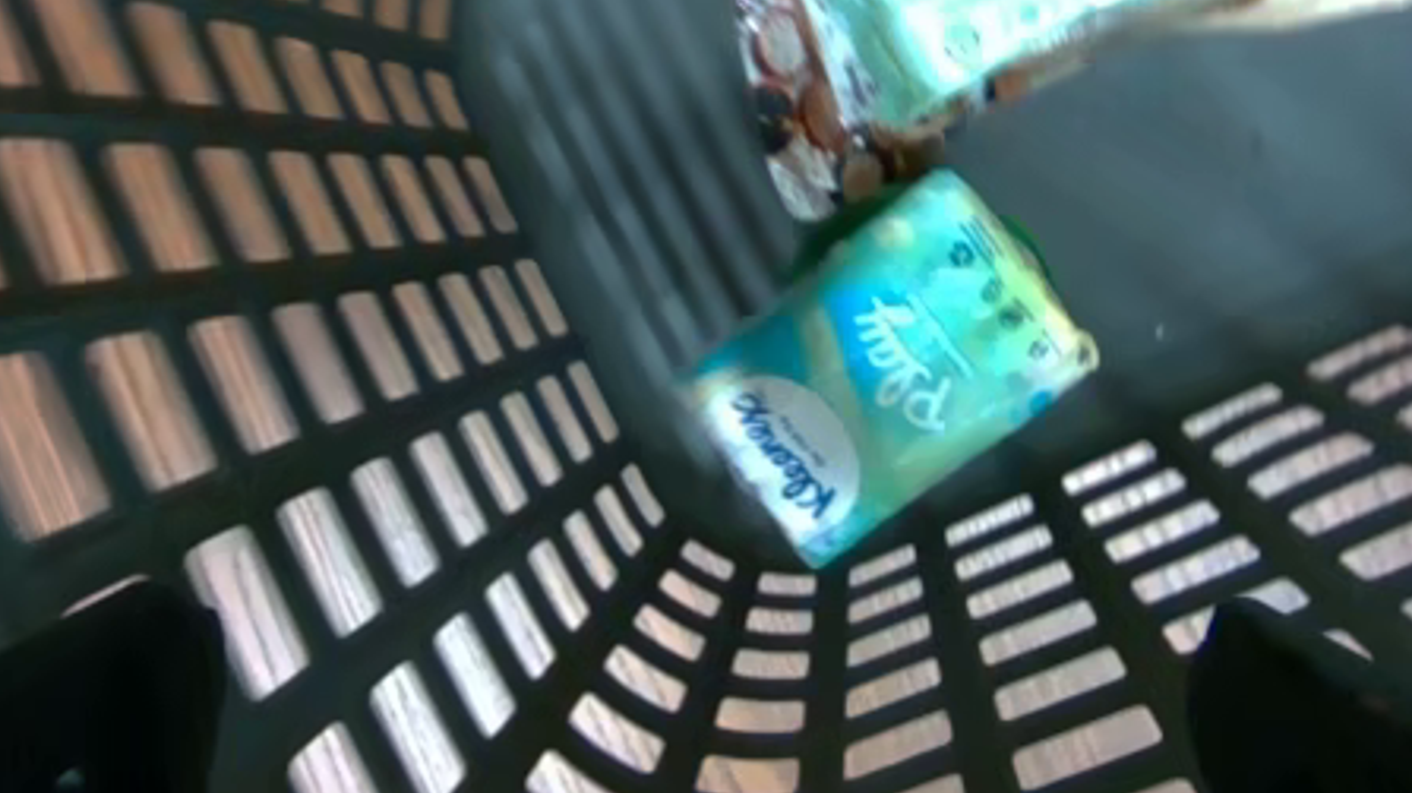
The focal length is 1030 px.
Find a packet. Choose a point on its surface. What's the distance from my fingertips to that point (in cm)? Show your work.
Where the fingertips would meet: at (684, 642), depth ≈ 9.5 cm
Packet: at (920, 345), depth ≈ 20.9 cm
Ahead = object depth - fingertip depth = 20.9 - 9.5 = 11.4 cm
Right of the fingertips ≈ 4.7 cm
Down from the fingertips ≈ -2.0 cm
Straight-line distance = sqrt(ahead^2 + right^2 + down^2) = sqrt(11.4^2 + 4.7^2 + (-2.0)^2) = 12.5 cm
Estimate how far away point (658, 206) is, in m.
0.332
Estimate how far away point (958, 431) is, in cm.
20.7
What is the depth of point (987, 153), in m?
0.313
